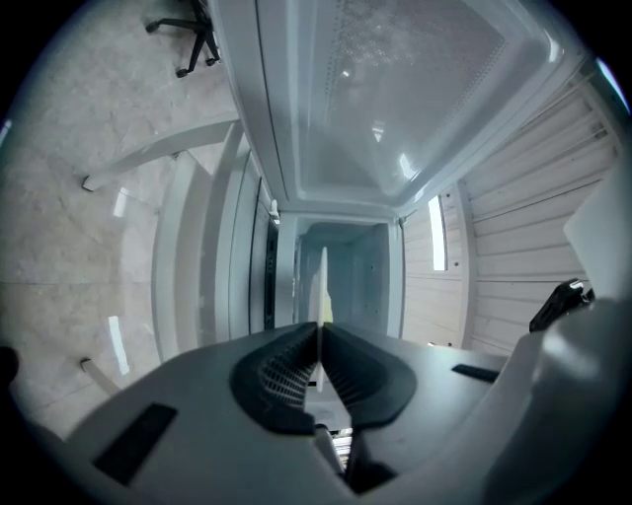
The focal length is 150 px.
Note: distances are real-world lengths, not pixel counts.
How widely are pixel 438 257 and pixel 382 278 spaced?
64.02 inches

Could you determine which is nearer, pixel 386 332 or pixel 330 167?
pixel 330 167

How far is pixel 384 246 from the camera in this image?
234 millimetres

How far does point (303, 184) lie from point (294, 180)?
0.017 m

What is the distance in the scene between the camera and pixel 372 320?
254 mm

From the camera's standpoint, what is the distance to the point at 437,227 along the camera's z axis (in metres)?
1.346

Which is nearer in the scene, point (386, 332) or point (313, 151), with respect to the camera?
point (313, 151)

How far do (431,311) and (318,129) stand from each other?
7.947 ft

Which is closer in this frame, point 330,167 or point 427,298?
point 330,167

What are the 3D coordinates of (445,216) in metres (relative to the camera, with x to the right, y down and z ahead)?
(1.637, -0.437, 1.513)

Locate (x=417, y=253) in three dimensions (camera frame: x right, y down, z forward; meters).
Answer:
(1.578, 0.049, 2.076)

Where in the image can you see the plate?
(323, 281)

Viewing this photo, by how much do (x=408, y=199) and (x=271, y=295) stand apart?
23.3 cm

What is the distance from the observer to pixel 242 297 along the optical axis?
15.0 centimetres

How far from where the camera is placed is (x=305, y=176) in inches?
6.15

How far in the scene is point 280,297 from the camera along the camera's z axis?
0.195m

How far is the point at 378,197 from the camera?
0.185 m

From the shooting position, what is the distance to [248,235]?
0.160 metres
